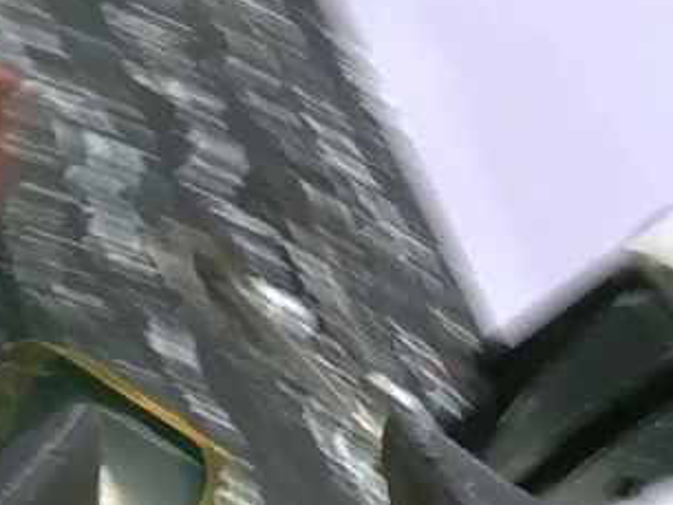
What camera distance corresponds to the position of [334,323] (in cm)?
77.3

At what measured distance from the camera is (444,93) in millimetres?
960

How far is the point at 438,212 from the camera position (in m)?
0.93

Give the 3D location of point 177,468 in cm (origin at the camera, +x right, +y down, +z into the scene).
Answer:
(-11.5, 15.7, 60.9)

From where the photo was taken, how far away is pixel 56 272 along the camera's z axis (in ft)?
1.98

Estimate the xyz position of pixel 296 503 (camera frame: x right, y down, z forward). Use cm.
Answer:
(-3.2, 20.2, 67.7)

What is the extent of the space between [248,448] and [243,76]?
347 mm

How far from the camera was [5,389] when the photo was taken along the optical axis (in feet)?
1.79

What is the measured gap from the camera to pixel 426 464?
0.12 m

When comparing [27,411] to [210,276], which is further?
[210,276]

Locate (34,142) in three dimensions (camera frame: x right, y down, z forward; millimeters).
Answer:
(-225, -82, 628)

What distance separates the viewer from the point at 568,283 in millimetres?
926

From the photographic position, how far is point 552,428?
0.27 metres

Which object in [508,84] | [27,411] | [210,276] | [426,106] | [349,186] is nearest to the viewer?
[27,411]

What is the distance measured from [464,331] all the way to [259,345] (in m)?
0.27

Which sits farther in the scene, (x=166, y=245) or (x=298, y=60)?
(x=298, y=60)

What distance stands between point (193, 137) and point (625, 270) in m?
0.52

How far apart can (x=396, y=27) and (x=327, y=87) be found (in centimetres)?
14.8

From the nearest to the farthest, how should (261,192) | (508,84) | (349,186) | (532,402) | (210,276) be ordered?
1. (532,402)
2. (210,276)
3. (261,192)
4. (349,186)
5. (508,84)

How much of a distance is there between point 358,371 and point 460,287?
0.19 m

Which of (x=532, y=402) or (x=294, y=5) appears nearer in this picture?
(x=532, y=402)

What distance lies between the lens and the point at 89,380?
23.06 inches

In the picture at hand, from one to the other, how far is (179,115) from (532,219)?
1.315 ft
